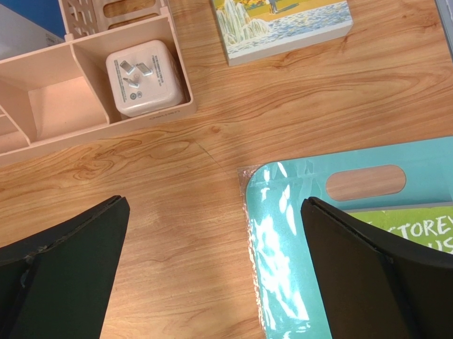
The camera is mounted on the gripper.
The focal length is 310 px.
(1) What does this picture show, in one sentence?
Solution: A wrist-camera view of a wood-grain surface with an organizer tray, an illustrated box or book and a glossy blue carry case, with two black gripper fingers in the foreground.
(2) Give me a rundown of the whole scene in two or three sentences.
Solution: A wood-grain surface holds a pale pink compartment tray with a whitish cube-shaped plug adapter in it, plus a box or book with a yellow and blue illustration near the top. At the right is a glossy light-blue plastic case with a handle cutout and a green printed item showing inside. Two dark gripper fingers come in from the lower left and lower right.
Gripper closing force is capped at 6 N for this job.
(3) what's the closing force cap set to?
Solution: 6 N
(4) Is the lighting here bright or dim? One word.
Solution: Bright
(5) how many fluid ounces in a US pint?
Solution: 16 fluid ounces
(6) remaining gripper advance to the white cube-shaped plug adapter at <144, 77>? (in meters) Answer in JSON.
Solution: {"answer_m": 0.147}
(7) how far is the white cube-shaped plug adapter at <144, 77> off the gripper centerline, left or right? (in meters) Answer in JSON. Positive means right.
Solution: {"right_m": -0.060}
